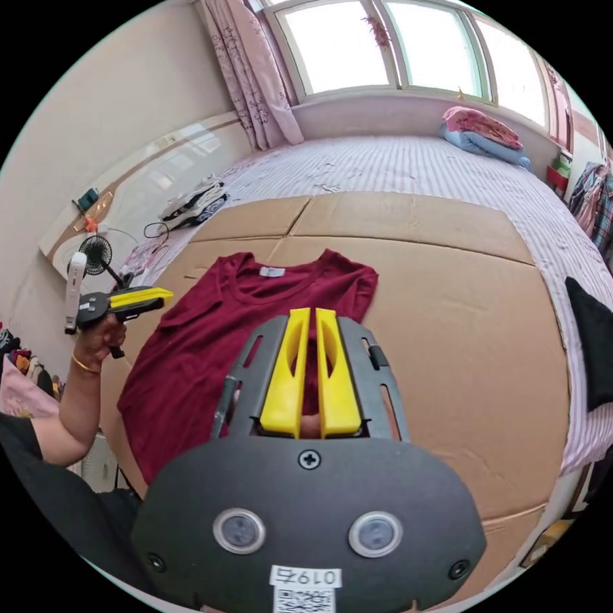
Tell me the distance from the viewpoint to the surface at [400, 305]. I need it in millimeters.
305
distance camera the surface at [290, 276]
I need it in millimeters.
404
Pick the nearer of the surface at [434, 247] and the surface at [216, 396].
surface at [216, 396]
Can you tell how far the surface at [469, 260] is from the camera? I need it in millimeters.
315
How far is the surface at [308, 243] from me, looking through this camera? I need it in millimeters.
470
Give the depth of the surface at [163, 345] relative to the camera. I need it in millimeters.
389
